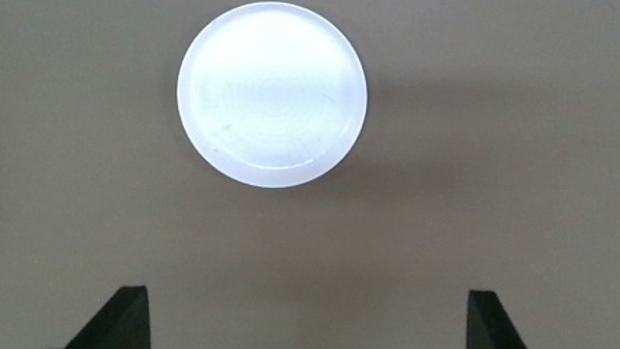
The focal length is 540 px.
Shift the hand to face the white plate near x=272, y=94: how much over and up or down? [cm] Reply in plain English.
For a straight-on approach to the white plate near x=272, y=94, shift the end effector 6.1 cm left and 2.7 cm up.
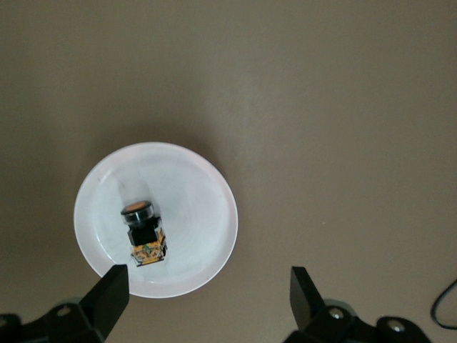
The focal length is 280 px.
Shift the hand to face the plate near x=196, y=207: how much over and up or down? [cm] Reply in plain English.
For a straight-on approach to the plate near x=196, y=207, shift the end effector 2.7 cm left and 0.0 cm up.
